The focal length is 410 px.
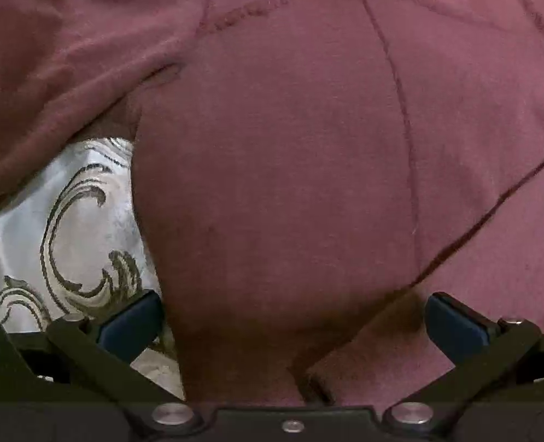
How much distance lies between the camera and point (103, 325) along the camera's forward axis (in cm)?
10.6

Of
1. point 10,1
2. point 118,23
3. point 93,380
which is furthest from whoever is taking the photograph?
point 118,23

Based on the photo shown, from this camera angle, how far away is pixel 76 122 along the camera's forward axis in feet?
0.59

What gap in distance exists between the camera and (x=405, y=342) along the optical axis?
5.98 inches

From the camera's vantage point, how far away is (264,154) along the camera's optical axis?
19.1cm

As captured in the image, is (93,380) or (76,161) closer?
(93,380)

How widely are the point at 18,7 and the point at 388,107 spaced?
20.3 cm

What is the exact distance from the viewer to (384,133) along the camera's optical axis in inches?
8.01

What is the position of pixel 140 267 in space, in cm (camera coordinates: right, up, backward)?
(-5.6, -2.0, -16.7)

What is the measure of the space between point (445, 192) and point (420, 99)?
57mm

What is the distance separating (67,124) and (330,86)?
137 millimetres

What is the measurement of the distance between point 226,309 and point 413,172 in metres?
0.11

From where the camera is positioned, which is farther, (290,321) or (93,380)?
(290,321)

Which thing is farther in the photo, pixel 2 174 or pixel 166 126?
pixel 166 126

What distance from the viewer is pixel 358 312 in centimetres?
16.2

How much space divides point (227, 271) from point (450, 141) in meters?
0.14

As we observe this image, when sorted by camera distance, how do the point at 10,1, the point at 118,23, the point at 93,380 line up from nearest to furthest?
the point at 93,380, the point at 10,1, the point at 118,23

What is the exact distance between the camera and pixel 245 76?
20.8 cm

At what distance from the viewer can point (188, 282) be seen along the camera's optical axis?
163 mm

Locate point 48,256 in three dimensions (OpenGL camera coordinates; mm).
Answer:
(-100, -17, -165)

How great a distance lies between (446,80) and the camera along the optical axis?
218 mm

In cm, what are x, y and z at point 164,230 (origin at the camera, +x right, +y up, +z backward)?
(-4.6, -0.4, -17.0)

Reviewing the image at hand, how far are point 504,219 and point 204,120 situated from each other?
0.16 meters
